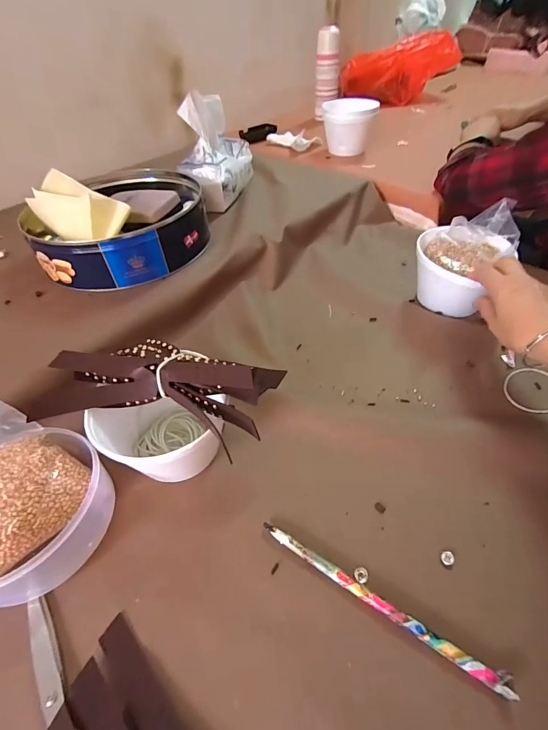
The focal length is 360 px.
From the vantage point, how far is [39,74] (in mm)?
730

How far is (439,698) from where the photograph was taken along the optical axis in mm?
241

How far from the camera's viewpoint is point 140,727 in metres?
0.235

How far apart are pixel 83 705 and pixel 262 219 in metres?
0.617

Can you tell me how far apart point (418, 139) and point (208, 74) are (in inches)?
22.49

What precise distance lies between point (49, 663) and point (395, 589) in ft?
0.876

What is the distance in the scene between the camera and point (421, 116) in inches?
42.76

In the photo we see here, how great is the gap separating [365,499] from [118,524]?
232 mm

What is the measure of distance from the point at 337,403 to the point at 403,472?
100 millimetres

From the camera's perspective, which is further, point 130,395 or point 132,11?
point 132,11

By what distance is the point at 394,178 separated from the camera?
745 millimetres

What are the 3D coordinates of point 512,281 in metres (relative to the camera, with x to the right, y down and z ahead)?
(0.248, -0.087, 0.371)

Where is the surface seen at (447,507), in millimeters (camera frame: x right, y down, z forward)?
(160, 131, 329)

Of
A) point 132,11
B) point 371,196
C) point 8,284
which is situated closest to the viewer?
point 8,284

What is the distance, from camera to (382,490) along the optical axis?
13.39 inches

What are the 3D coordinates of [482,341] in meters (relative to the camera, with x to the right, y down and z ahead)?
(0.278, -0.032, 0.475)

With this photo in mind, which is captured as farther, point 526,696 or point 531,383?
point 531,383

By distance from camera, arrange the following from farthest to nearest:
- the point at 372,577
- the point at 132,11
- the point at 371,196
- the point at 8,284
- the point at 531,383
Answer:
the point at 132,11, the point at 371,196, the point at 8,284, the point at 531,383, the point at 372,577

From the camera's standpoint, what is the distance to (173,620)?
279 mm

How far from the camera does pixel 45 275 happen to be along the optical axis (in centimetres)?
52.3

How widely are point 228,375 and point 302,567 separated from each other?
0.565 feet

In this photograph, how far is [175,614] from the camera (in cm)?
28.1
